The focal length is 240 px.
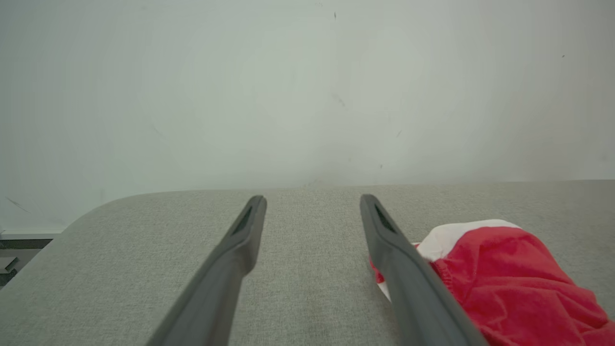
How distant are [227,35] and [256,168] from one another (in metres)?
0.302

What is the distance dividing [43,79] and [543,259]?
82.6 centimetres

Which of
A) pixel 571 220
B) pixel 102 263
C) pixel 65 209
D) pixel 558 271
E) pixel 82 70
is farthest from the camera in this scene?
pixel 65 209

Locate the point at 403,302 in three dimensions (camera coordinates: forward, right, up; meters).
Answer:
(0.064, 0.026, -0.036)

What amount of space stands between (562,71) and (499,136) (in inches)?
8.07

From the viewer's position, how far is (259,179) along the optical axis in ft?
2.050

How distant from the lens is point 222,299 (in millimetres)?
63

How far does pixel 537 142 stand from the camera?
642mm

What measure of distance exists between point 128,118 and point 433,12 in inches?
27.03

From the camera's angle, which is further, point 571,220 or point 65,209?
point 65,209

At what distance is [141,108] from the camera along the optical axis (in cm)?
51.1

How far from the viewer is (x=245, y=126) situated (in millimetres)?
550

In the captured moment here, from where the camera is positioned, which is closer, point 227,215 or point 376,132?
point 227,215

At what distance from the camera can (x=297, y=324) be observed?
17.7 centimetres

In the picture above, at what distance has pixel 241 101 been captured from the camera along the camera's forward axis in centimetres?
52.1

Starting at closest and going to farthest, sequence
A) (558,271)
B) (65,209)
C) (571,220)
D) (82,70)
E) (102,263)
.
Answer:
1. (558,271)
2. (102,263)
3. (571,220)
4. (82,70)
5. (65,209)

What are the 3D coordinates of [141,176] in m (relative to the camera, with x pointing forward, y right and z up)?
(0.592, -0.415, -0.017)

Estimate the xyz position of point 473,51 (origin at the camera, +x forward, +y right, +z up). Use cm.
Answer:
(50.6, 36.8, 26.1)

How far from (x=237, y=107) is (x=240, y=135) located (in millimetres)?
66

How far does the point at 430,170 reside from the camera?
657 mm

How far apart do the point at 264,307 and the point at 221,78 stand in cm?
45.2

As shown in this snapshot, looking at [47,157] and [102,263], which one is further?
[47,157]

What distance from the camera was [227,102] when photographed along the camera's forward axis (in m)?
0.520
